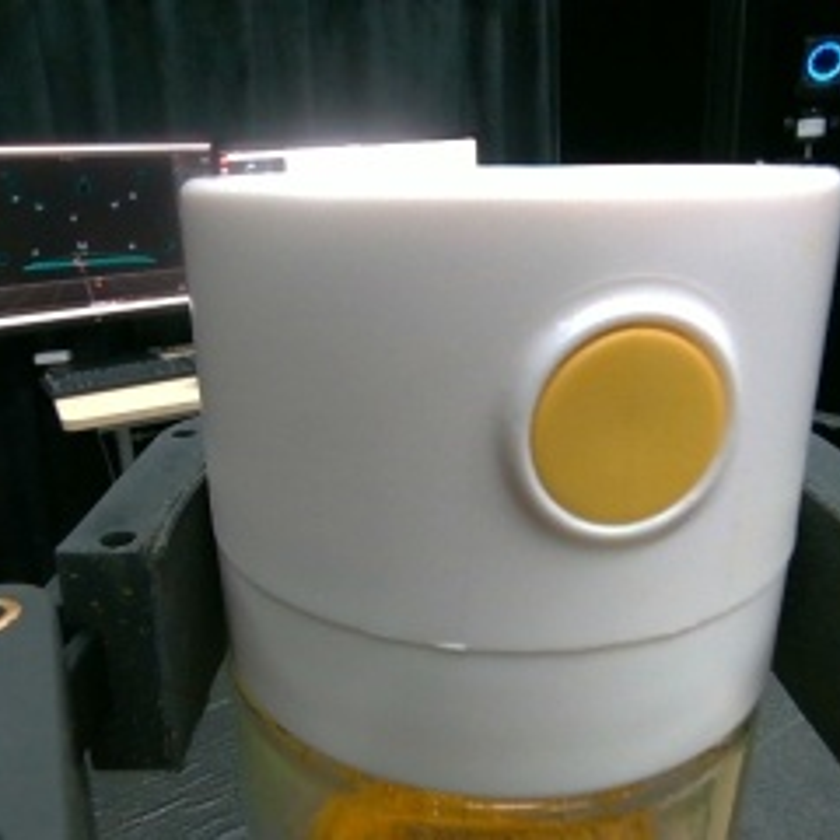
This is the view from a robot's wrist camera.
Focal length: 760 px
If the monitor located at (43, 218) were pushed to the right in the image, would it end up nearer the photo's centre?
yes
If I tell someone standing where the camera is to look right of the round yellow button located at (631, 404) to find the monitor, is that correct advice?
no
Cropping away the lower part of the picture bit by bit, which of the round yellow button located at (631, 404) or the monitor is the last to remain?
the monitor
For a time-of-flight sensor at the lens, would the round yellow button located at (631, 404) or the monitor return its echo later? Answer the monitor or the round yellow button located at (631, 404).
the monitor
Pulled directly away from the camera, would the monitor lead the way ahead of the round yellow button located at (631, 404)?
yes
